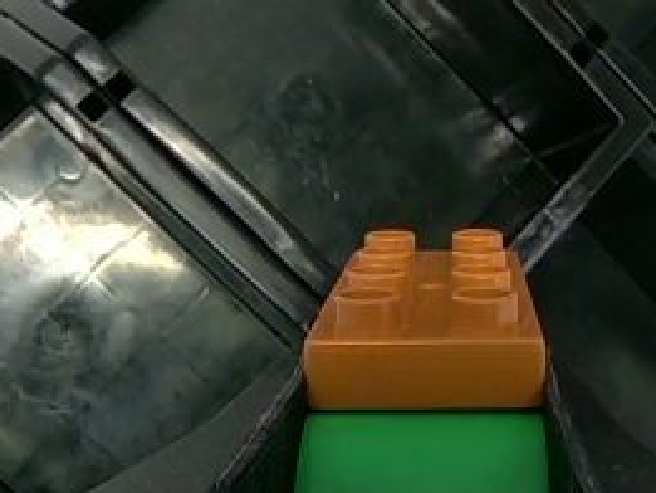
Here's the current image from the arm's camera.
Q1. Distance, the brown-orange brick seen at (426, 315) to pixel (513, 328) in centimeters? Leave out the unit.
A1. 1.3

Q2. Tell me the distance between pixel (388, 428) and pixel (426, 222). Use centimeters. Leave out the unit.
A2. 26.4

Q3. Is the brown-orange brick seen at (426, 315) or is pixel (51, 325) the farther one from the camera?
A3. pixel (51, 325)

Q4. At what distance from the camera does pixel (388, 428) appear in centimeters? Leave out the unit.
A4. 12.2

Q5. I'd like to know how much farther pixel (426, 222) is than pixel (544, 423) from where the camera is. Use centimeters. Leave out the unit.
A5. 26.3

